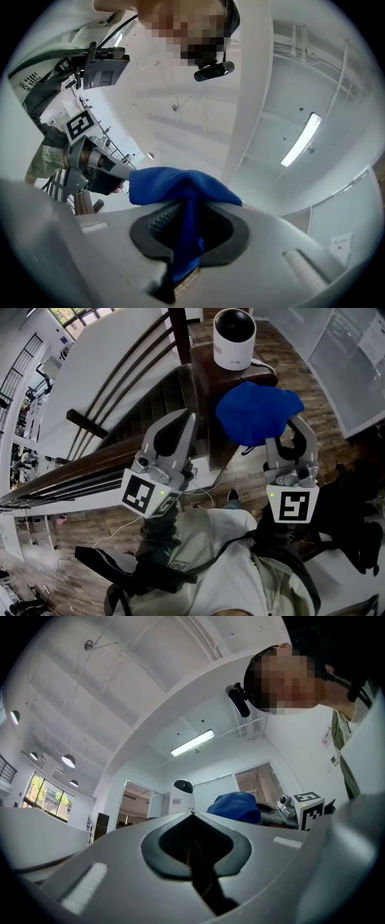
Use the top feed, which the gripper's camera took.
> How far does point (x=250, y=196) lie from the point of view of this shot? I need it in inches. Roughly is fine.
88 inches
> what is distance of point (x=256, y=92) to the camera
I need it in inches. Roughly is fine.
22 inches
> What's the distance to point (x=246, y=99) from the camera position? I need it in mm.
654 millimetres
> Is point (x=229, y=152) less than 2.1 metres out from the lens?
yep
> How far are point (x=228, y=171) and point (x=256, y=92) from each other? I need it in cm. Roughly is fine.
126 centimetres
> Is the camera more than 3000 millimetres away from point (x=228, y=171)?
nope
